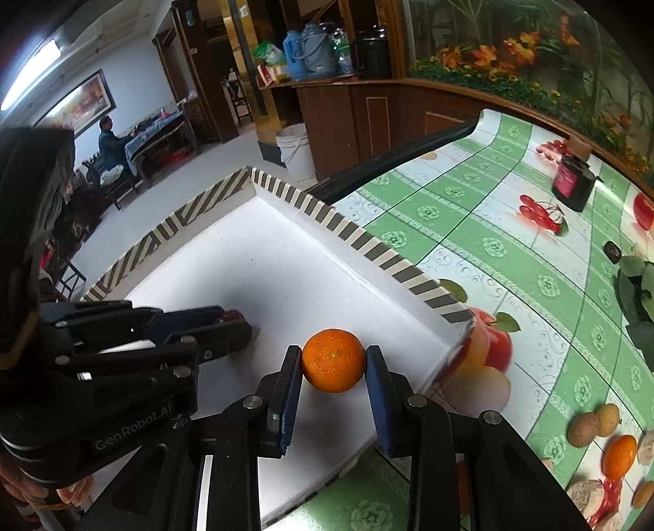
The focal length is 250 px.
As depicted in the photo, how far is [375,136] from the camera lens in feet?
3.730

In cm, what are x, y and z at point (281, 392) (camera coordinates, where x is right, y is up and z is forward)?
(-1.8, -3.7, 8.6)

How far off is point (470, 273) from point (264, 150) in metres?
2.306

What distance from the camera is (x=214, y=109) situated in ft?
8.071

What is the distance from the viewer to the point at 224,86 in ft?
8.967

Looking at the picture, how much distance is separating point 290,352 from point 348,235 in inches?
3.33

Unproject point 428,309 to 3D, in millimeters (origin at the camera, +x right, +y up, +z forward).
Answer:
(57, -11, 136)

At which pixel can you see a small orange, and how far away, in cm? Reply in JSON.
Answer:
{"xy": [333, 360], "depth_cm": 10.8}

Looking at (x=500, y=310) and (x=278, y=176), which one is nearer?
(x=500, y=310)

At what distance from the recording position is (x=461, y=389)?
12.3 centimetres

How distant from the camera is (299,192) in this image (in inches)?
6.94

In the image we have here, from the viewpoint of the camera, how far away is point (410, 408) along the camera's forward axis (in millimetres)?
73

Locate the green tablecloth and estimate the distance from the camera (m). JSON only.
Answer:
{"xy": [470, 229], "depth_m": 0.191}

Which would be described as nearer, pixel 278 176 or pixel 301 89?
pixel 301 89

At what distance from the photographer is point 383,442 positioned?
0.232ft

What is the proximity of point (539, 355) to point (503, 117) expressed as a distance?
0.401m

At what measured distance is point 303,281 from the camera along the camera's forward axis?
17.2cm

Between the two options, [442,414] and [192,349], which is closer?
[442,414]

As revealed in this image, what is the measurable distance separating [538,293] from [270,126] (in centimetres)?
211.9
